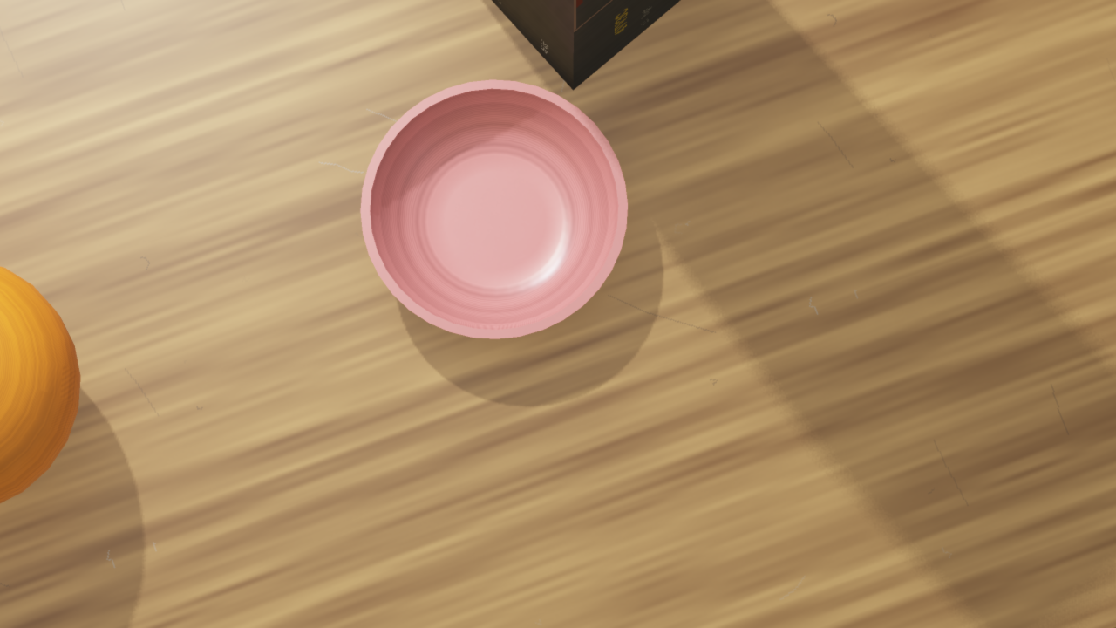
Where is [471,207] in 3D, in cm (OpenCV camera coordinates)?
(-2.8, -3.5, 96.2)

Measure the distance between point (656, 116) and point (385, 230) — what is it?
0.098 metres

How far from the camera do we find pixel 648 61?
977 millimetres

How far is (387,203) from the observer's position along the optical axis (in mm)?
954

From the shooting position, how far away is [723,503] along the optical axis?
946mm

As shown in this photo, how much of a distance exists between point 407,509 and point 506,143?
0.125 m

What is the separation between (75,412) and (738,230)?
0.730ft

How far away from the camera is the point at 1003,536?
3.094 ft

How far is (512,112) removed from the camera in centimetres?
96.1

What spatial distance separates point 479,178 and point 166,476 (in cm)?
14.0

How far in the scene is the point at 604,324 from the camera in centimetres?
95.8

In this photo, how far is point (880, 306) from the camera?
3.147 feet

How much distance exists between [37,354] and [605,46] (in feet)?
0.687

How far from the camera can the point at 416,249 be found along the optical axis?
0.958 metres

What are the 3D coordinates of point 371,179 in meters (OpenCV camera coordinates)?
(-0.060, -0.043, 0.948)

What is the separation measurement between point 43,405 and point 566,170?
18.8cm

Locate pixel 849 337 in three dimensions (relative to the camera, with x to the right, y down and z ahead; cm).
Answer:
(9.5, 0.8, 95.7)

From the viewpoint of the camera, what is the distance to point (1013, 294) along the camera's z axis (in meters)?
0.960
